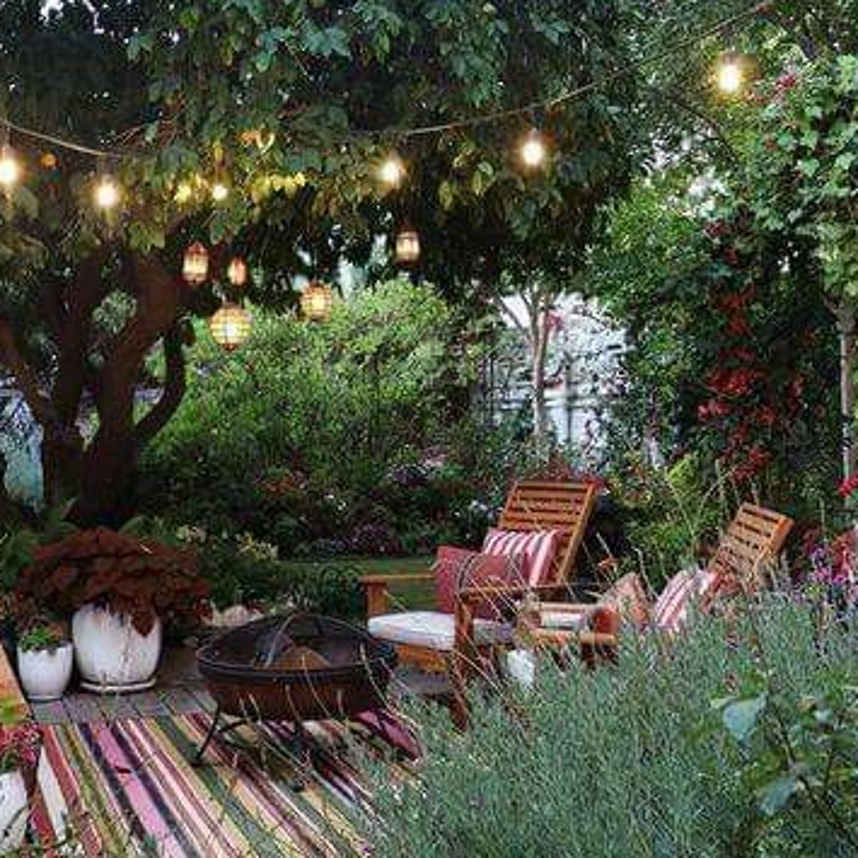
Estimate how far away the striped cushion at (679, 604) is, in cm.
499.6
